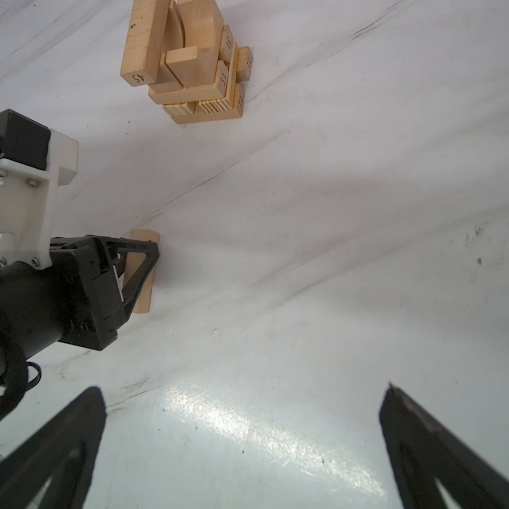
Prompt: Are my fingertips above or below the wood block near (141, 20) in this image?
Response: The fingertips appear below the wood block near (141, 20) in the image.

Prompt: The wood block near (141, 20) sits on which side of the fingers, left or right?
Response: Pretty sure it's left.

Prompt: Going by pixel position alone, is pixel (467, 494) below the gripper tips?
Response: Yes.

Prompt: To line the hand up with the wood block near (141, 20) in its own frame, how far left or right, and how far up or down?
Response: You'd move 0.074 m to the left and 0.132 m up.

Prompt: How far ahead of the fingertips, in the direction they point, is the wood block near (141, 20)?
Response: Approximately 0.212 m.

